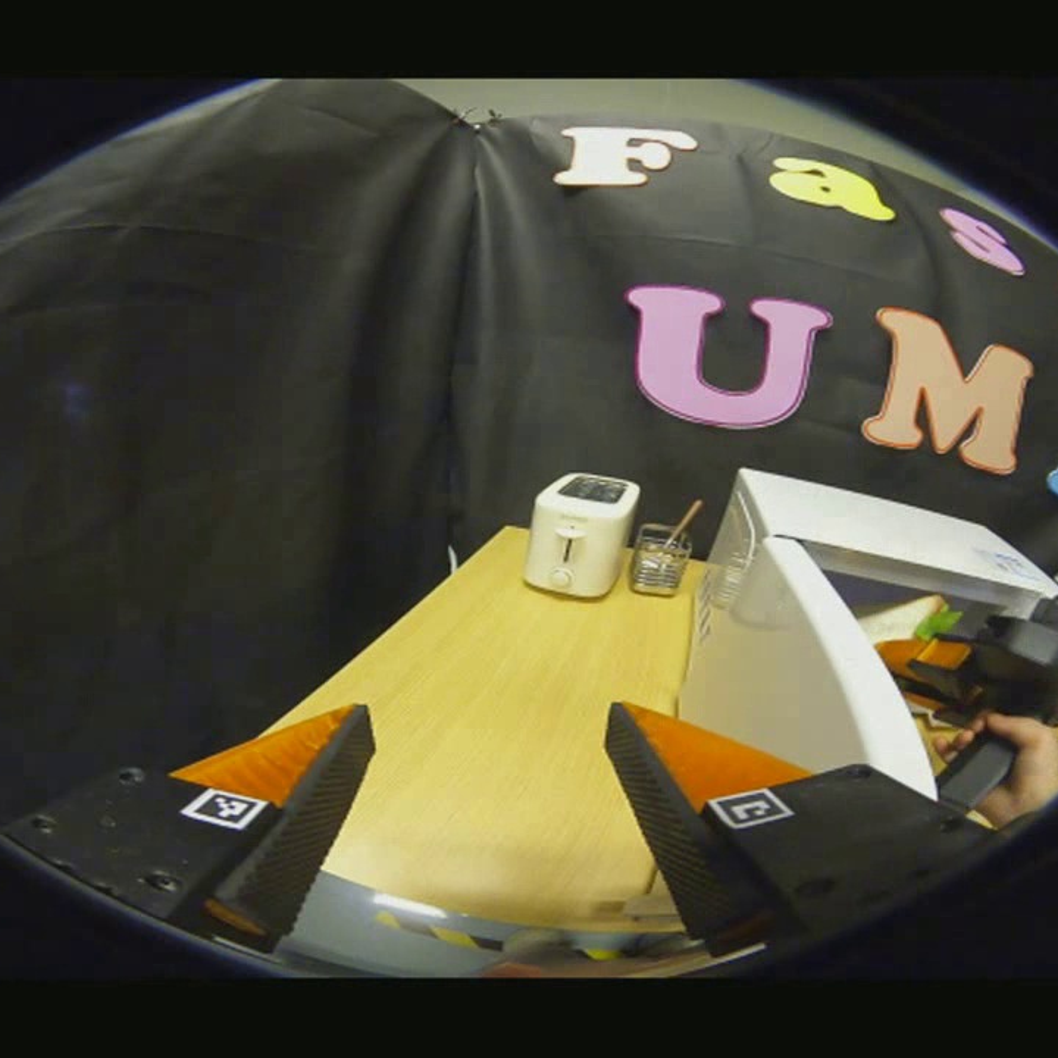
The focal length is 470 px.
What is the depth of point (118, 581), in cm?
36.2
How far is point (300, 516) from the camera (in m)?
0.566
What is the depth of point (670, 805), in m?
0.082
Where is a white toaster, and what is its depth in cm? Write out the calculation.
Pixel: (582, 509)
Opposite edges: (530, 523), (627, 544)
Size in pixels = √((627 - 530)² + (544 - 523)²) = 99 px
True size ≈ 12.8 cm
Depth = focal length × true size / size in pixels = 470 × 12.8 / 99 = 60.8 cm
